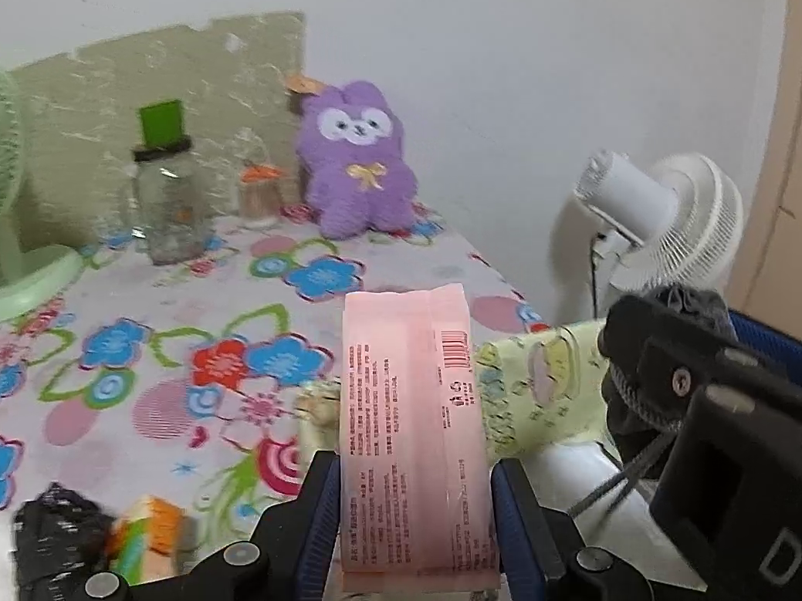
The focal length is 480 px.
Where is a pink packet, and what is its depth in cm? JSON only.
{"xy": [418, 510], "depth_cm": 11.3}
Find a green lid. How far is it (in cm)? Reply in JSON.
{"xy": [161, 119], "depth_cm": 42.1}
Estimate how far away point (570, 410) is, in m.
0.27
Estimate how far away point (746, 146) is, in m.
0.85
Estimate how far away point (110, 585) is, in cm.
6.3
